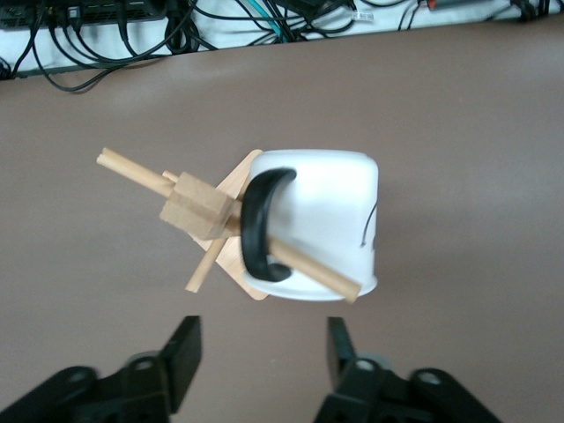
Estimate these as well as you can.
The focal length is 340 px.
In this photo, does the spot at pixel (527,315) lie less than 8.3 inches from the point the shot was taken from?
no

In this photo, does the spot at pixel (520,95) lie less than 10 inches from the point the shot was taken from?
no

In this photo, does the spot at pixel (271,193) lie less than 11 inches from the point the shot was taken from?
yes

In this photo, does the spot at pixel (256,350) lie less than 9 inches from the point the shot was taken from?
no

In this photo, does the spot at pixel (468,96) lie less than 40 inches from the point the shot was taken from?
yes

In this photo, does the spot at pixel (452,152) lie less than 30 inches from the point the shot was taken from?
yes

